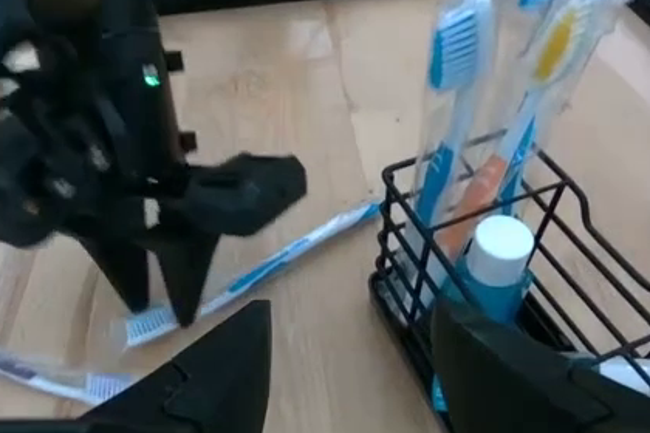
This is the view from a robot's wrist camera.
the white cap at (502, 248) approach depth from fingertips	8 centimeters
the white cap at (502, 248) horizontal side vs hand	Right
